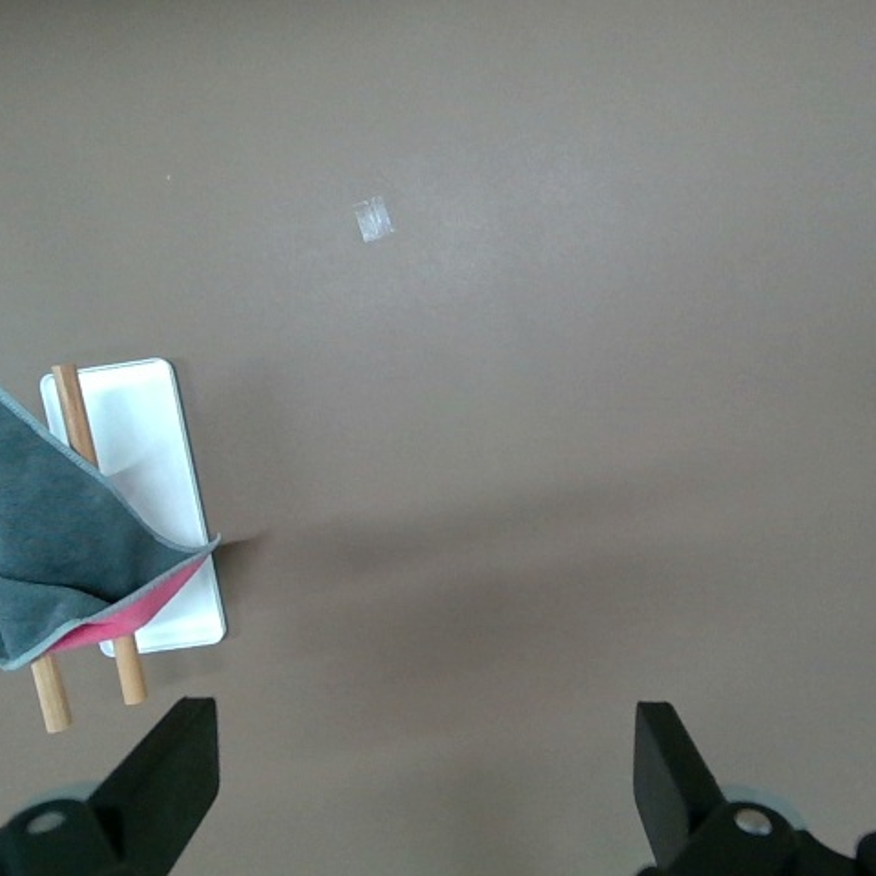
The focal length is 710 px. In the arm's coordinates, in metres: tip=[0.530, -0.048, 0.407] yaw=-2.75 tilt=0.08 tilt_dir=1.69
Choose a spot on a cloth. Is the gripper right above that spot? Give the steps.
Cloth: pixel (77, 570)
Spot straight below the gripper: (473, 437)
Offset right in the picture ≈ -0.259 m
Offset up in the picture ≈ -0.065 m
Picture right, in the arm's axes = (cos(yaw), sin(yaw)) = (cos(-2.75), sin(-2.75)) = (-0.924, -0.382)
Picture up, in the arm's axes = (-sin(yaw), cos(yaw)) = (0.382, -0.924)
Move = offset right · picture right + offset up · picture up = -0.259 · (-0.924, -0.382) + (-0.065) · (0.382, -0.924) = (0.214, 0.159) m
Target = tip + move = (0.530, -0.048) + (0.214, 0.159) = (0.744, 0.111) m
Distance to move = √(0.214² + 0.159²) = 0.267 m
Lined up (within 0.02 m)? 0.267 ≥ 0.02, so no
